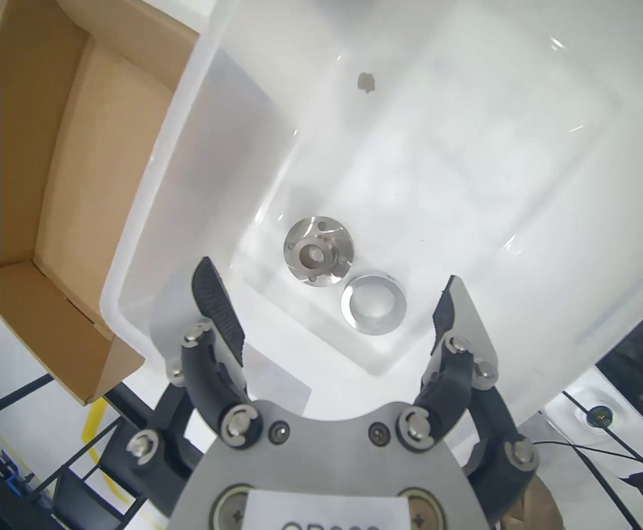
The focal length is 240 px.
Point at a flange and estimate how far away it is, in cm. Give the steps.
Position in the image: (343, 250)
Edges: (283, 251), (354, 251)
Size in pixels = 354 - 283 = 71 px
True size ~ 5.4 cm
Depth = focal length * true size / size in pixels = 240 * 5.4 / 71 = 18.3 cm
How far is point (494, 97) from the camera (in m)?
0.144
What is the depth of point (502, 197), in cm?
15.8
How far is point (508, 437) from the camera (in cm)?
6.4
